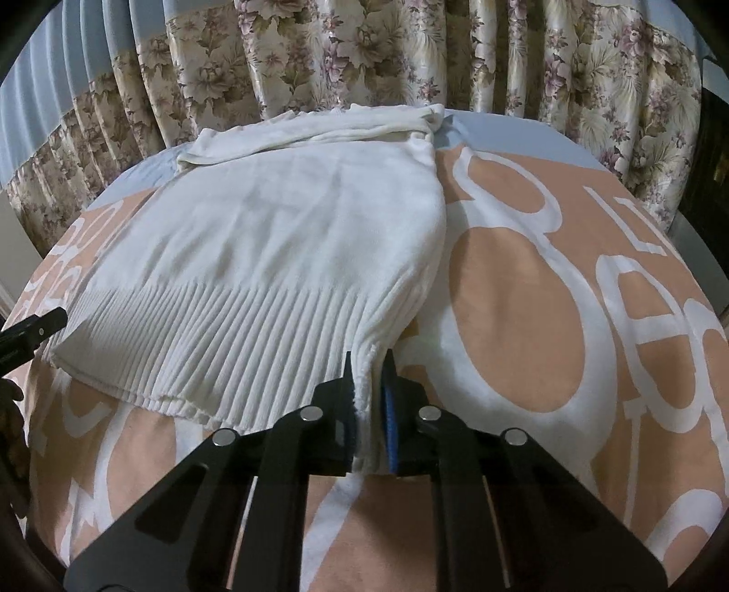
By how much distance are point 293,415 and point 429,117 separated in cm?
39.4

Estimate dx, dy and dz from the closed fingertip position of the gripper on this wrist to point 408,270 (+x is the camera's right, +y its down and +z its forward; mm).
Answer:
(22, -47, 16)

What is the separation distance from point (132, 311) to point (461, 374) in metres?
0.227

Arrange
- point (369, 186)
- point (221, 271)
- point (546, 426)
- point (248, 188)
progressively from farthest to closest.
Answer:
point (248, 188), point (369, 186), point (221, 271), point (546, 426)

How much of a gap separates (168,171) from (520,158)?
22.18 inches

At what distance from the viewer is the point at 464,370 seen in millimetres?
121

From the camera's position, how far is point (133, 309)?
162 mm

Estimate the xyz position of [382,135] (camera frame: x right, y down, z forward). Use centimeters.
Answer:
(2.2, -19.5, 31.3)

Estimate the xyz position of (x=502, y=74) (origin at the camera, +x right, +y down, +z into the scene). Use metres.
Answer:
(0.334, -0.523, 0.467)

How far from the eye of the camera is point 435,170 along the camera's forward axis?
0.236 meters

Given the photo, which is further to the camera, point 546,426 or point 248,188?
point 248,188

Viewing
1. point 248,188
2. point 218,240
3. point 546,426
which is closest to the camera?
point 546,426

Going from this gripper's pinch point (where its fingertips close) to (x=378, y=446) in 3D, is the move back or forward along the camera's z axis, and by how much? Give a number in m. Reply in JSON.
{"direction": "back", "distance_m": 0.035}

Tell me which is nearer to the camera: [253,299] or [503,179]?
[253,299]

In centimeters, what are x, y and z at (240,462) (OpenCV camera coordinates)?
(-3.4, 4.7, 6.1)

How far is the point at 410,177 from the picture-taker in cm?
22.7

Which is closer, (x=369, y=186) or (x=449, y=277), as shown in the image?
(x=449, y=277)

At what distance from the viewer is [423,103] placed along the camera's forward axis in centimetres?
55.6

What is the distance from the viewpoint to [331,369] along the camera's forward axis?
0.411 feet

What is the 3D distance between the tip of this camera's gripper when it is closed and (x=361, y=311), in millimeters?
30

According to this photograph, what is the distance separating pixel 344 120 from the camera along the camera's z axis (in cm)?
39.6

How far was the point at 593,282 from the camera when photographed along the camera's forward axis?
14.3cm

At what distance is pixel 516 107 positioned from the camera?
0.507m

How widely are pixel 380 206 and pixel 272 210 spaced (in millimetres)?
89

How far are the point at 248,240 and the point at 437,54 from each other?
24.23 inches

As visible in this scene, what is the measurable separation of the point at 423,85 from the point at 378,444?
70.1 centimetres

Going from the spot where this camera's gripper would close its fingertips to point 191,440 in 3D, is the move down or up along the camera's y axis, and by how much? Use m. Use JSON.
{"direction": "down", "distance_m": 0.036}
